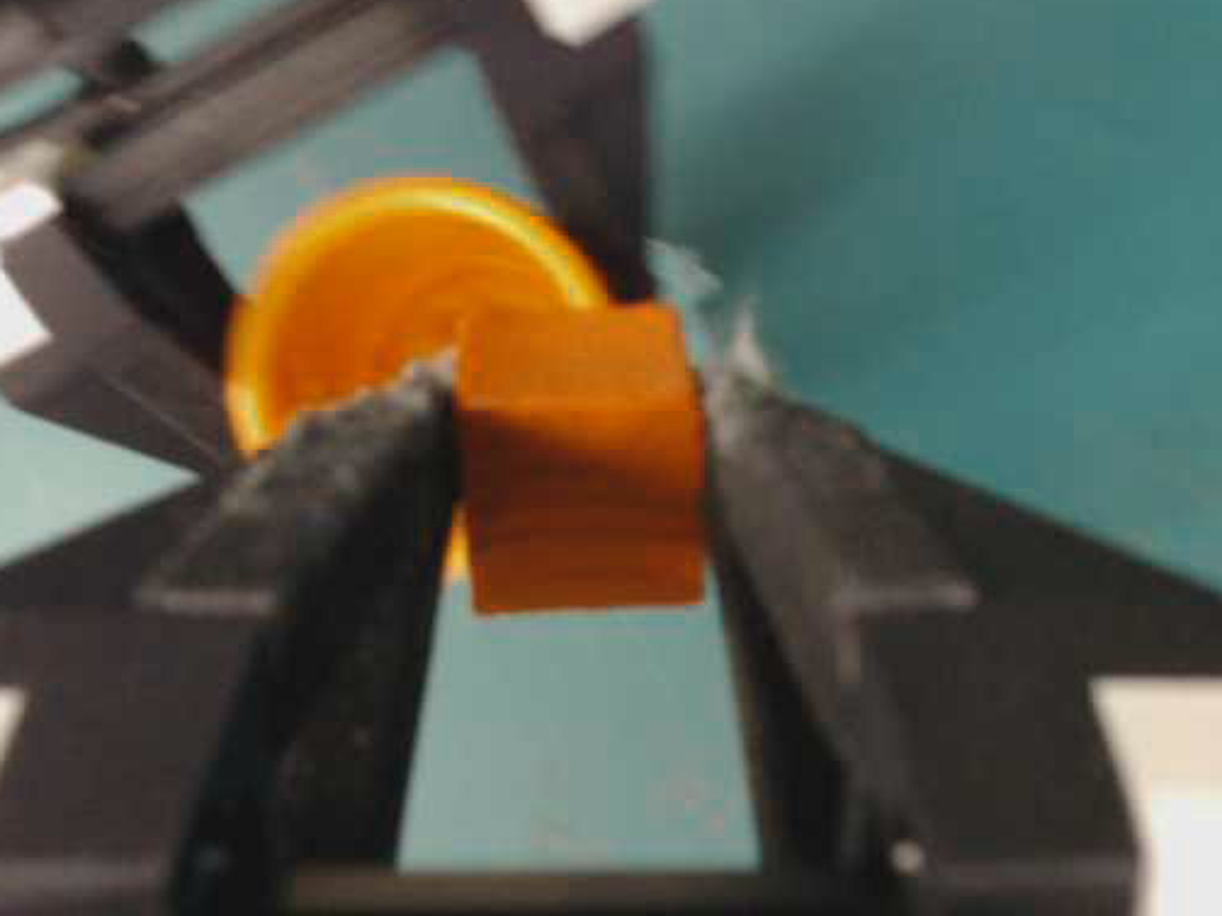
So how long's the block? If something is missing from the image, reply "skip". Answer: Roughly 3.0 cm.
